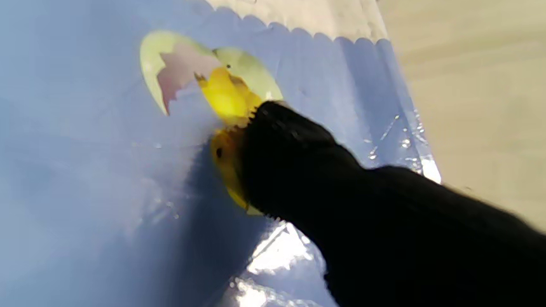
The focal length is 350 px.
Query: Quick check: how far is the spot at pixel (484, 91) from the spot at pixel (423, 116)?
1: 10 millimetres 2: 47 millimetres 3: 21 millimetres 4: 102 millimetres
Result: 4: 102 millimetres
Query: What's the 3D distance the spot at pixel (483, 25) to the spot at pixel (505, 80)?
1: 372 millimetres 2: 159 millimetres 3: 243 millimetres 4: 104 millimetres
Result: 2: 159 millimetres
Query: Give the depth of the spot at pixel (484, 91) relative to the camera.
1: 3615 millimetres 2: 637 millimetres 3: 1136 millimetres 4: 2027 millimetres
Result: 2: 637 millimetres
